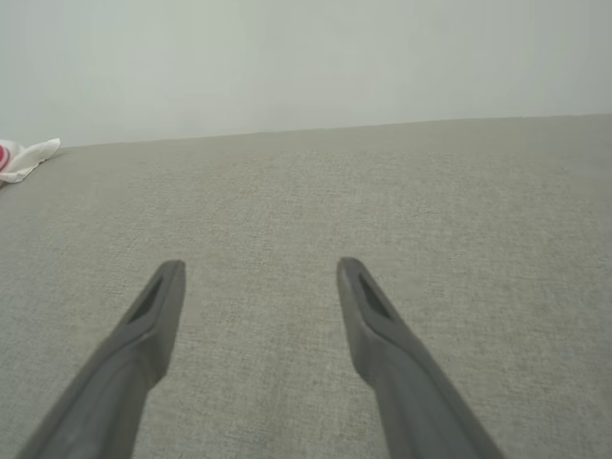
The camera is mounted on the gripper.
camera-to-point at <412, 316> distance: 20.3 centimetres.
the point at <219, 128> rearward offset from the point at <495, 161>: 34.7 centimetres.
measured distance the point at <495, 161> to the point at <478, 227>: 9.5 centimetres.
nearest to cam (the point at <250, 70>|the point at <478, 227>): The point at <478, 227>.
